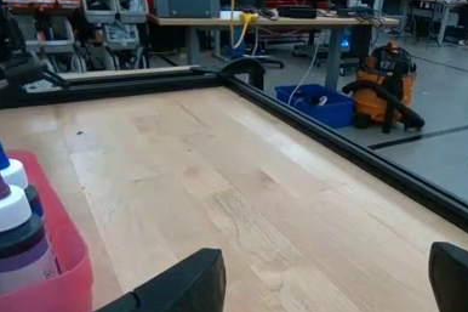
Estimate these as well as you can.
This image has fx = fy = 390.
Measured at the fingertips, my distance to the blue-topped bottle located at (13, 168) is 20.9 cm.
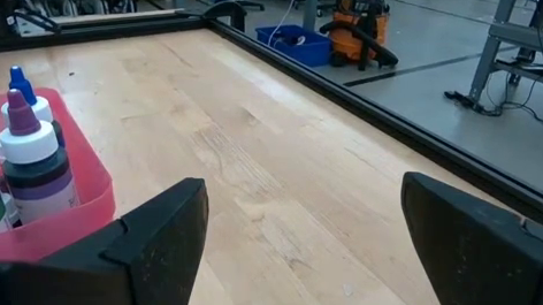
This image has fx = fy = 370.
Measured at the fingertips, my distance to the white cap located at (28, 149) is 17.1 cm.
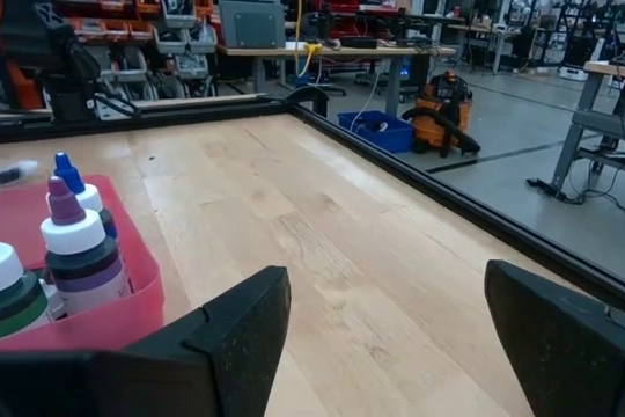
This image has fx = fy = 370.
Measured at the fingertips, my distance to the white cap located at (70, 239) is 17.9 cm.
